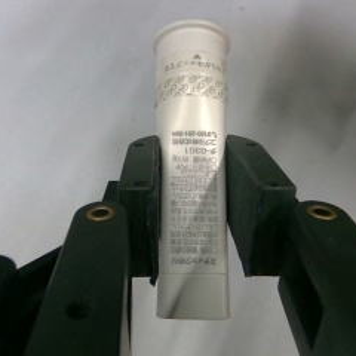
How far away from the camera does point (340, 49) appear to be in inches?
8.38

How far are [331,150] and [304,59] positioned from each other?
65mm

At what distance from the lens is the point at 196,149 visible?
0.090 m

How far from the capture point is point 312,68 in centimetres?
20.5

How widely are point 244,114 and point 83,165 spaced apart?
0.310 ft

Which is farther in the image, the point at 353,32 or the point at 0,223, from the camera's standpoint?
the point at 353,32

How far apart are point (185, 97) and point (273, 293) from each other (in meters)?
0.105

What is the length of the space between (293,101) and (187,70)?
121 millimetres

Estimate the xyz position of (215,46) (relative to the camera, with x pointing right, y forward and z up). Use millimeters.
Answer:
(11, 97, 40)

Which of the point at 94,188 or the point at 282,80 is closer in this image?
the point at 94,188

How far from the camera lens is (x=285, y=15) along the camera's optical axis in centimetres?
22.1

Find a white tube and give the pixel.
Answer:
(191, 171)

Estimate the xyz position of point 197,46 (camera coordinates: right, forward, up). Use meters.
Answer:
(0.006, 0.095, 0.039)

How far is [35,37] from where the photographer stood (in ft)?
0.644

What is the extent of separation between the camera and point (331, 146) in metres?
0.184

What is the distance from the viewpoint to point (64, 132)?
0.173m

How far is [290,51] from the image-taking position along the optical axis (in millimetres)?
209

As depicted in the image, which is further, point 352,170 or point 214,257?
point 352,170
